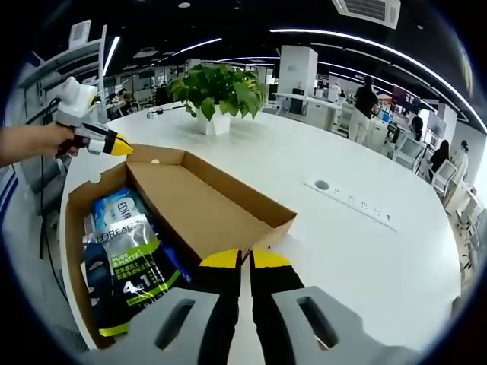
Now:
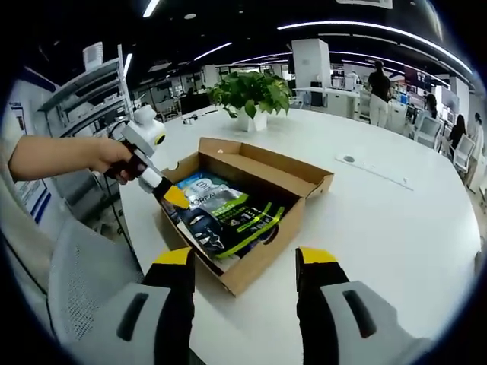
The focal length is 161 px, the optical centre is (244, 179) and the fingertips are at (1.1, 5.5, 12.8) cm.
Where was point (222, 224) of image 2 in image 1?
[115, 284]
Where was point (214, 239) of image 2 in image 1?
[102, 305]
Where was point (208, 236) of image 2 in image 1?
[98, 296]
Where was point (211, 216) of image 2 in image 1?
[109, 266]
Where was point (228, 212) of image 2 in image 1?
[128, 266]
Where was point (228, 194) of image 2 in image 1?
[141, 232]
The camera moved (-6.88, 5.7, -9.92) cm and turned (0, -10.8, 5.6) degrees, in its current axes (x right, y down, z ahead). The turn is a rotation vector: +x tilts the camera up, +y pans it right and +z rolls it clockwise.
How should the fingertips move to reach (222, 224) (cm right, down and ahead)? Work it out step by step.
Match in image 1: (115, 284)
Lens distortion: too large to triangulate
Depth ~ 21.9 cm
Right of the camera ~ -3.1 cm
Down from the camera ~ 6.3 cm
From the fingertips = (right, down, depth) - fingertips = (-3.1, 6.3, 21.9) - (1.1, 5.5, 12.8) = (-4.2, 0.8, 9.1) cm
Is that point where the fingertips would close? no
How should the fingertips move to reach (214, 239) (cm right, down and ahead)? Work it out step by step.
Match in image 1: (102, 305)
Lens distortion: too large to triangulate
Depth ~ 19.6 cm
Right of the camera ~ -3.8 cm
Down from the camera ~ 7.8 cm
From the fingertips = (right, down, depth) - fingertips = (-3.8, 7.8, 19.6) - (1.1, 5.5, 12.8) = (-4.9, 2.3, 6.8) cm
Is that point where the fingertips would close? no
